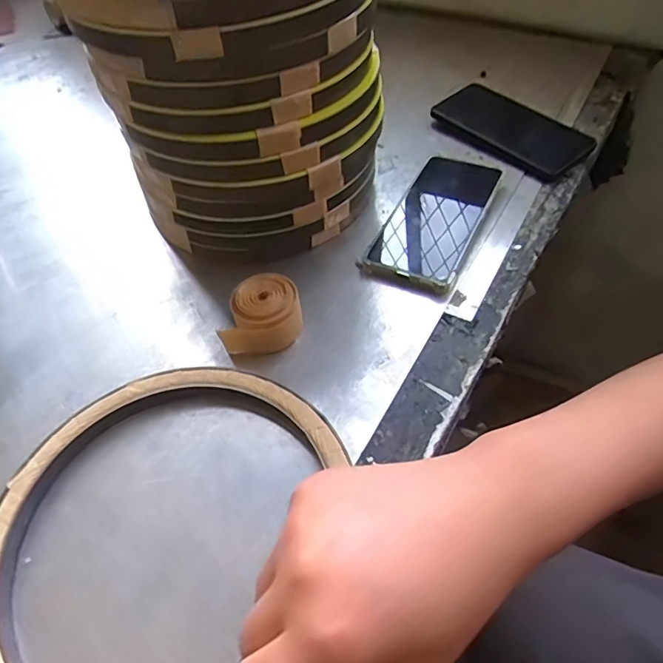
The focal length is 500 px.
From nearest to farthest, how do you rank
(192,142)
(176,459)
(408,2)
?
1. (176,459)
2. (192,142)
3. (408,2)

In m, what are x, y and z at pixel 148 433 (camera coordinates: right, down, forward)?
(-0.125, 0.070, 0.345)

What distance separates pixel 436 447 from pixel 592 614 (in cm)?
23.7

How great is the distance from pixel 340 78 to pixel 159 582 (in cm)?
35.5

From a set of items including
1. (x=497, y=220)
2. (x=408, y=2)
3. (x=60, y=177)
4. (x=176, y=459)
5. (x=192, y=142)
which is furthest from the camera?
(x=408, y=2)

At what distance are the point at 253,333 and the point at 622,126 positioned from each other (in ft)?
1.777

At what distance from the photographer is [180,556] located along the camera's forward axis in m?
0.299

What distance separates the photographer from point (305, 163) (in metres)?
0.381

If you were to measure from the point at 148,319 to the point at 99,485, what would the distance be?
0.147 meters

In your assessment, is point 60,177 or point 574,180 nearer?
point 574,180

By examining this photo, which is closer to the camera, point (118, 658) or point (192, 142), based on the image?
point (118, 658)

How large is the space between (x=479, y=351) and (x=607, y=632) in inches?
10.25

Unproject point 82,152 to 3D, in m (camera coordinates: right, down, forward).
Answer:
(-0.285, -0.205, 0.577)

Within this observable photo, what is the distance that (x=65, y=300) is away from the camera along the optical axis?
44.3cm

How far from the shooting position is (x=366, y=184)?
464 millimetres

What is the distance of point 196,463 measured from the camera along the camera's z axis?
0.334 m

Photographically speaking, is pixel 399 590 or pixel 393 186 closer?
pixel 399 590

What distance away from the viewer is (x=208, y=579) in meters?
0.290

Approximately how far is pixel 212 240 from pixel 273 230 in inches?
2.38

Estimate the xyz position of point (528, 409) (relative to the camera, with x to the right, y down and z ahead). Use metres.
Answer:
(0.445, 0.176, 1.139)

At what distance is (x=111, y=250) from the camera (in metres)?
0.479

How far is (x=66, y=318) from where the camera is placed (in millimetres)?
429

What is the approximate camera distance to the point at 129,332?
1.367 ft
